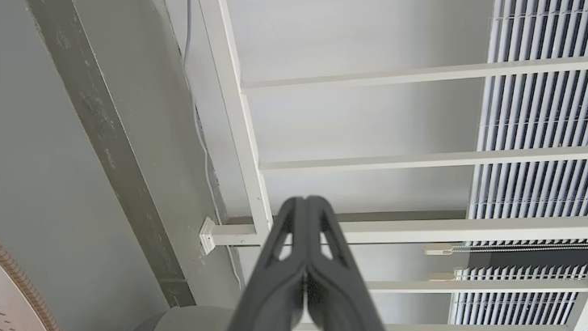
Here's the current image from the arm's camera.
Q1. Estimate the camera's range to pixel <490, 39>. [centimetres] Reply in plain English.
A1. The z-distance from the camera to pixel <490, 39> is 78.4 cm.

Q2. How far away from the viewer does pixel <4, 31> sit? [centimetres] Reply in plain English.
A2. Pixel <4, 31> appears at a camera distance of 55.1 cm.

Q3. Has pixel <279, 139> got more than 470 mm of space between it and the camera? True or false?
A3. True.

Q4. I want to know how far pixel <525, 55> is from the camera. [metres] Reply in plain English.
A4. In camera coordinates, pixel <525, 55> has a depth of 0.781 m.

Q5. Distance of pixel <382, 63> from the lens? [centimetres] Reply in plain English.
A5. The distance between the lens and pixel <382, 63> is 98.0 cm.

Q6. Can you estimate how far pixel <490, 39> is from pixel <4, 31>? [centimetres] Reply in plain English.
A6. A string stretched from pixel <4, 31> to pixel <490, 39> would measure 83.3 cm.

